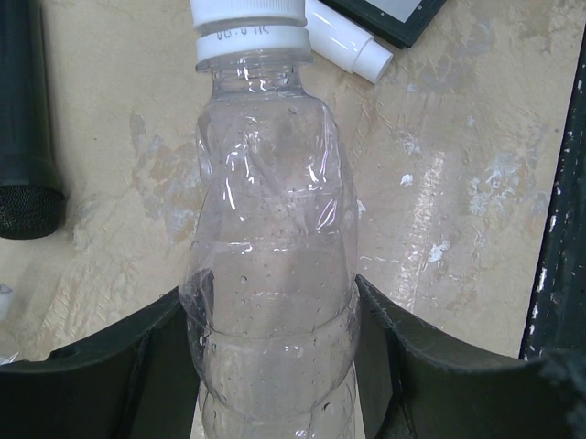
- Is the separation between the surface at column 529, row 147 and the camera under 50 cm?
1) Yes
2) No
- 1) Yes
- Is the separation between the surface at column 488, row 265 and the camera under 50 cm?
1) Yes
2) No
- 1) Yes
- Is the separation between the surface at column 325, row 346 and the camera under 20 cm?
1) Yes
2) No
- 1) Yes
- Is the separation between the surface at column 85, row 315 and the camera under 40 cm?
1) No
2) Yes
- 2) Yes
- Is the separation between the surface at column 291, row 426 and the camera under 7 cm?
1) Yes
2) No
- 2) No
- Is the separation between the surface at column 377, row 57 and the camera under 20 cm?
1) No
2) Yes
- 1) No
